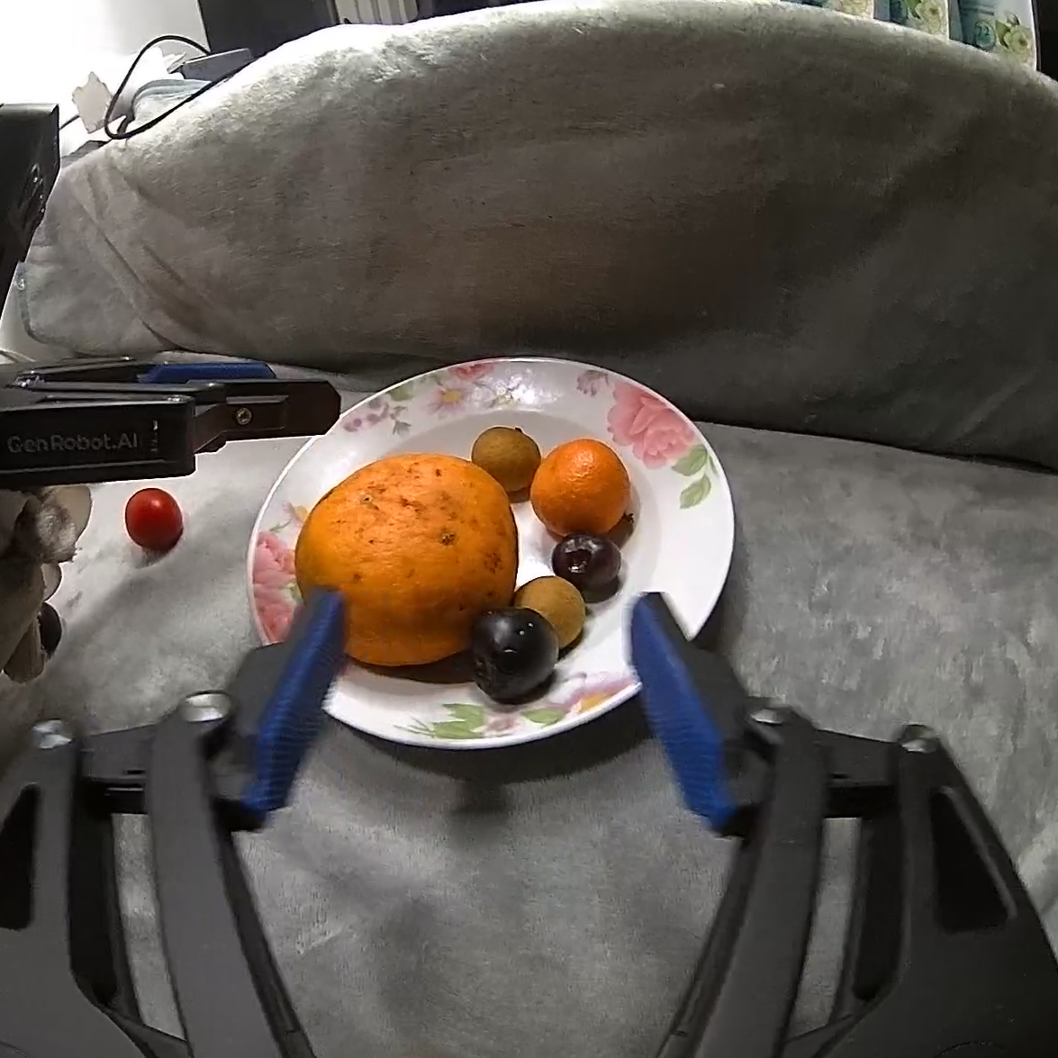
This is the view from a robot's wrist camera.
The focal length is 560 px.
Is the red tomato near (151, 512) farther from the camera or closer to it than the grey covered cushion near (526, 899)?
a. closer
b. farther
b
hey, quick one: which side does the red tomato near (151, 512) need to scoot toward to be centred horizontally in the picture?
a. left
b. right
b
Which way along the image's horizontal axis does the floral plate near (682, 541) need to go to meet the dark fruit near (516, 646)? Pick left or right.
a. right
b. left
b
Please state how far the grey covered cushion near (526, 899) has to travel left/right, up/down and forward/back, in directions relative to the camera, to get to the floral plate near (682, 541).
a. left: 5.6 cm; up: 9.4 cm; forward: 6.1 cm
b. left: 5.6 cm; down: 9.4 cm; forward: 6.1 cm
c. right: 5.6 cm; up: 9.4 cm; forward: 6.1 cm
d. right: 5.6 cm; down: 9.4 cm; forward: 6.1 cm
c
